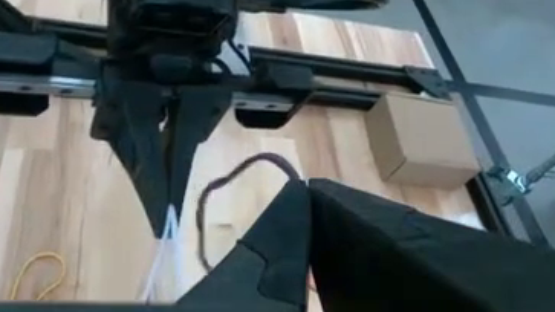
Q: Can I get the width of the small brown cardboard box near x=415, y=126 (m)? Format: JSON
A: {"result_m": 0.125}
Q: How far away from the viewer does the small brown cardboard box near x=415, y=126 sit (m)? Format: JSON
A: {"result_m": 0.601}
